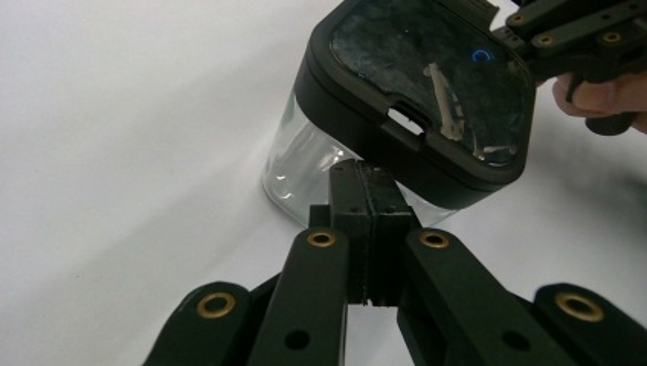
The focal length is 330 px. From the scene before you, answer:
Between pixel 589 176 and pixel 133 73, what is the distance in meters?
0.329

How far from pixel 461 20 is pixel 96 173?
0.531 feet

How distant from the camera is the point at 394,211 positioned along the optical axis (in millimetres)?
81

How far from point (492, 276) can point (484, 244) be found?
0.145 metres

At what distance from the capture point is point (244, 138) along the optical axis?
171 mm

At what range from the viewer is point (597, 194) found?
0.837 ft

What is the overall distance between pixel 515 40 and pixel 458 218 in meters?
0.098

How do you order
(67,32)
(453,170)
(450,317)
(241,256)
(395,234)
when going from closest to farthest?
(450,317)
(395,234)
(453,170)
(241,256)
(67,32)

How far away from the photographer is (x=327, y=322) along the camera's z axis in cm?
5.2

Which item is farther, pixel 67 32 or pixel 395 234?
pixel 67 32

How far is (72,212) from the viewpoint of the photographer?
0.129m

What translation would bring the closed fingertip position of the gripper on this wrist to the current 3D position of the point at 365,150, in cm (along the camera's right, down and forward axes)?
(0.2, -1.2, -1.5)

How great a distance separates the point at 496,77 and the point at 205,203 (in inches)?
5.07

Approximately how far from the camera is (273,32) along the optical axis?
21.8 cm

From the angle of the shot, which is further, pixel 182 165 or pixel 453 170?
pixel 182 165

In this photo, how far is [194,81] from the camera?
178mm

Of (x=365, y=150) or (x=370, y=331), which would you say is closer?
(x=365, y=150)

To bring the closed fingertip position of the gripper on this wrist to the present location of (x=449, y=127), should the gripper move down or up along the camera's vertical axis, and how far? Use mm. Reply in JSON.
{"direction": "up", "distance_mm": 20}

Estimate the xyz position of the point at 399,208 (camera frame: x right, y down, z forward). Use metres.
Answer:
(0.019, 0.006, 0.082)

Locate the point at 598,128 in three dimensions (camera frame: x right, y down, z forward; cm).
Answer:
(18.6, -3.7, 22.1)

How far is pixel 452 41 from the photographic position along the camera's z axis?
123mm

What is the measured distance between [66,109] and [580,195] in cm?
32.7

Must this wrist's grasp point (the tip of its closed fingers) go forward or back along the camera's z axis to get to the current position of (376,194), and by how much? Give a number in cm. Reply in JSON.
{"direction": "back", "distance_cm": 2.3}

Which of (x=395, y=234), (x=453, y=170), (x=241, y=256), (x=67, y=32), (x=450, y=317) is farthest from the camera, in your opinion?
(x=67, y=32)

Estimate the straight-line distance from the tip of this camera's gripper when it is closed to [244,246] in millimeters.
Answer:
61

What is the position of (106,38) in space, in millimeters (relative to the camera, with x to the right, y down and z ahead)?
(-114, -76, 172)

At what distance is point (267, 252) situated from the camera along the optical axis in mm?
147
